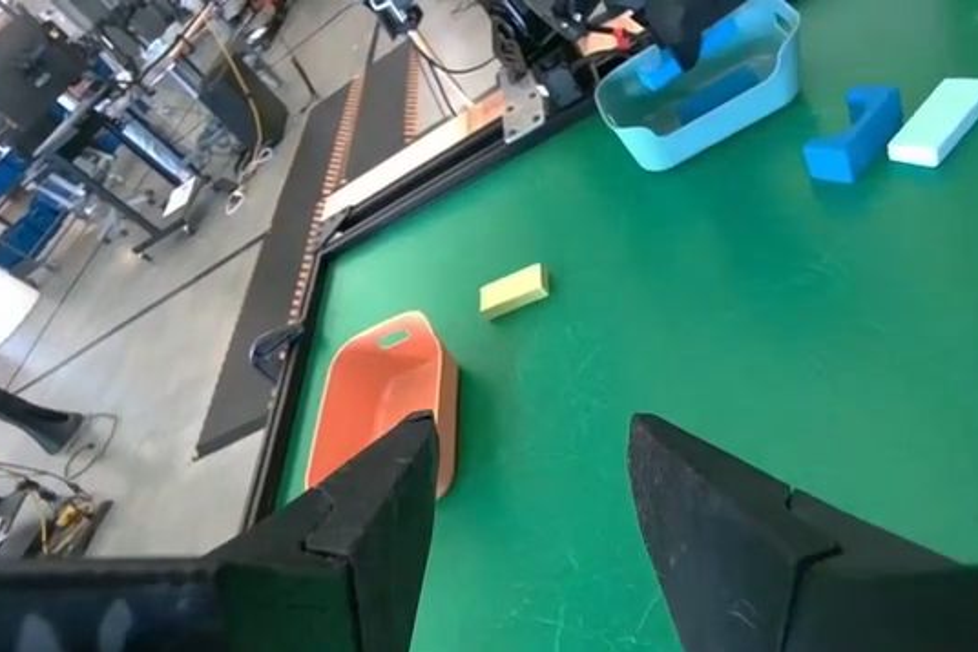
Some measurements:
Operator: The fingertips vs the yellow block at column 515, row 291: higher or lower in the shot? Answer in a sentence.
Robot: In the shot, the fingertips appear lower than the yellow block at column 515, row 291.
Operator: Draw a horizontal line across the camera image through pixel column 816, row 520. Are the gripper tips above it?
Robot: Yes.
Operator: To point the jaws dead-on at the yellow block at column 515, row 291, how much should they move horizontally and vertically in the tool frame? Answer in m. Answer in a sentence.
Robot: The in-plane displacement from the gripper axis to the yellow block at column 515, row 291 amounts to 0.017 m to the right and 0.083 m down.
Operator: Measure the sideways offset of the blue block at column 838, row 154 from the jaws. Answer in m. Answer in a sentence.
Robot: Relative to the jaws, the side-to-side position of the blue block at column 838, row 154 is 0.221 m to the right.
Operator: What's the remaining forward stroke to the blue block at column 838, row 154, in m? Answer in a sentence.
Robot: Measured along the approach axis, the fingertips are short of the blue block at column 838, row 154 by 0.303 m.
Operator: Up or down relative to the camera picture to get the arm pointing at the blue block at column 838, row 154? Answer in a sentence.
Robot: For the fingers to point right at the blue block at column 838, row 154, the wrist-cam view says move up.
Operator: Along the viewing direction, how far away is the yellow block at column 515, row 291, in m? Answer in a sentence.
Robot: The yellow block at column 515, row 291 sits 0.506 m from the camera.
